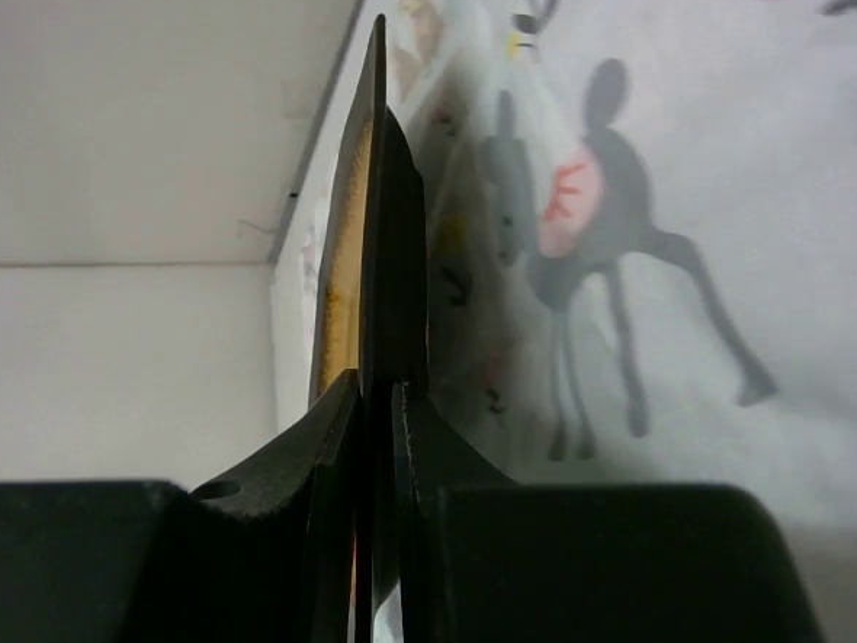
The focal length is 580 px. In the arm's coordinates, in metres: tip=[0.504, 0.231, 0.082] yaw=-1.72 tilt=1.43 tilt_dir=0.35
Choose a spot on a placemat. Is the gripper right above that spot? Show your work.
Placemat: at (658, 131)
Spot straight below the gripper: (525, 383)
Error right in the image ≈ 0.057 m
Error up in the image ≈ 0.048 m
Image right, in the arm's axes = (cos(yaw), sin(yaw)) = (cos(-1.72), sin(-1.72)) = (-0.149, -0.989)
Image up, in the arm's axes = (-sin(yaw), cos(yaw)) = (0.989, -0.149)
Move = error right × image right + error up × image up = 0.057 × (-0.149, -0.989) + 0.048 × (0.989, -0.149) = (0.039, -0.064) m
Target = tip + move = (0.504, 0.231) + (0.039, -0.064) = (0.543, 0.167) m
Length of the move = √(0.039² + (-0.064)²) = 0.075 m
Lined up (within 0.02 m)? 0.075 ≥ 0.02, so no
